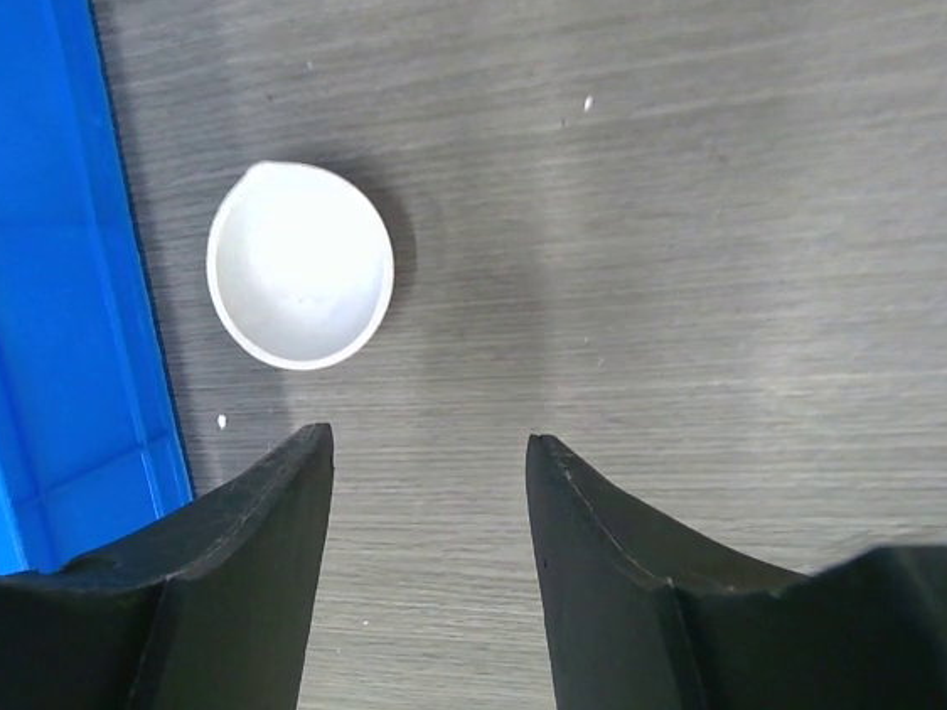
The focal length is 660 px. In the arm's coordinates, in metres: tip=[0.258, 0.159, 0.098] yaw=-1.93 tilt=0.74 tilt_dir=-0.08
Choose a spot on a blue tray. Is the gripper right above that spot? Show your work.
Blue tray: pixel (22, 287)
Where the gripper would land: (490, 386)
Error right in the picture ≈ -0.131 m
Error up in the picture ≈ 0.034 m
Picture right, in the arm's axes = (cos(yaw), sin(yaw)) = (cos(-1.93), sin(-1.93)) = (-0.352, -0.936)
Picture up, in the arm's axes = (-sin(yaw), cos(yaw)) = (0.936, -0.352)
Move = error right × picture right + error up × picture up = -0.131 × (-0.352, -0.936) + 0.034 × (0.936, -0.352) = (0.078, 0.111) m
New position = tip + move = (0.258, 0.159) + (0.078, 0.111) = (0.336, 0.270) m
Length of the move = √(0.078² + 0.111²) = 0.136 m
Lined up (within 0.02 m)? 0.136 ≥ 0.02, so no
